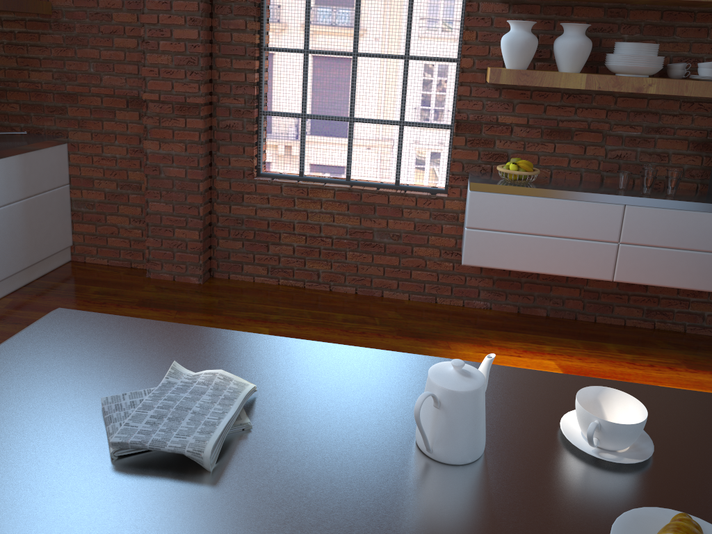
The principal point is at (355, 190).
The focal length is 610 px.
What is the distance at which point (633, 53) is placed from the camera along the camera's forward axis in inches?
122

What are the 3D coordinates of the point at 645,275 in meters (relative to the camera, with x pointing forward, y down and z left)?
(3.28, 0.46, -1.55)

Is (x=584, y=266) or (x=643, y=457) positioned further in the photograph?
(x=584, y=266)

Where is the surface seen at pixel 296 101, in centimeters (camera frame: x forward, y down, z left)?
(720, -104, 70)

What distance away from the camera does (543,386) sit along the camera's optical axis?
1.24 metres

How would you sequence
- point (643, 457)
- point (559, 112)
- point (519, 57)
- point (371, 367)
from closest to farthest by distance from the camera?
point (643, 457), point (371, 367), point (519, 57), point (559, 112)

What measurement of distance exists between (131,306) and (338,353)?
102 inches

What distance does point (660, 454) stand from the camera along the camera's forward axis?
105 cm

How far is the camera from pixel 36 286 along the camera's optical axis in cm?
377

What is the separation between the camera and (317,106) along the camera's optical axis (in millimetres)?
7219

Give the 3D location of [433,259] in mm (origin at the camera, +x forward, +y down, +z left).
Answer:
(3814, 434, -483)

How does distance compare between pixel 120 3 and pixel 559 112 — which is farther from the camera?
pixel 120 3

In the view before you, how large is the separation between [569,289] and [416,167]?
12.6 ft

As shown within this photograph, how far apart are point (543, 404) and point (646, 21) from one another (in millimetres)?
2806

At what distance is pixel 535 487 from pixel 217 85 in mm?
3252

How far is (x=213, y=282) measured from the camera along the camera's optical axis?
3986 mm

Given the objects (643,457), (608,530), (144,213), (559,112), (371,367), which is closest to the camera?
(608,530)

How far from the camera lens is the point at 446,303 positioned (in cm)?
385

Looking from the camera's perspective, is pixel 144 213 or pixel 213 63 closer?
pixel 213 63

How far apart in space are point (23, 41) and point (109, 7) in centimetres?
65

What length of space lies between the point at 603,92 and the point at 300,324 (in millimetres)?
2148

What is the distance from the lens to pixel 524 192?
328 cm

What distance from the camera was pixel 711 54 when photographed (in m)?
3.31
